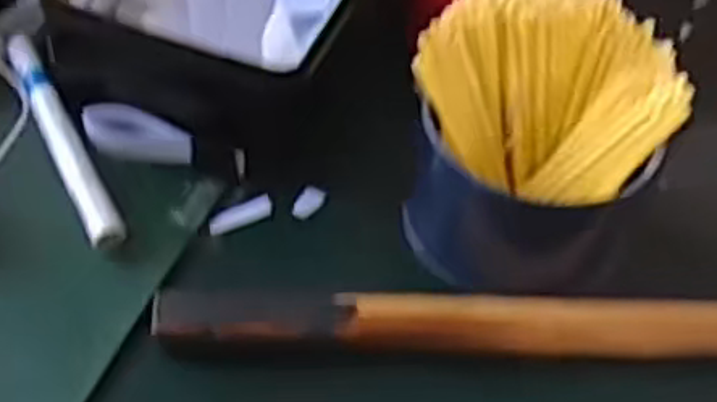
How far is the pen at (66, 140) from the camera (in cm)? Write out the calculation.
Edge pixels: (16, 35), (114, 247)
Physical size across the line of sight: about 11.6 cm
Apparent size = sqrt((114 - 16)^2 + (247 - 35)^2) = 234 px
Focal length: about 970 px
Distance = focal length * physical size / apparent size = 970 * 11.6 / 234 = 48.1 cm
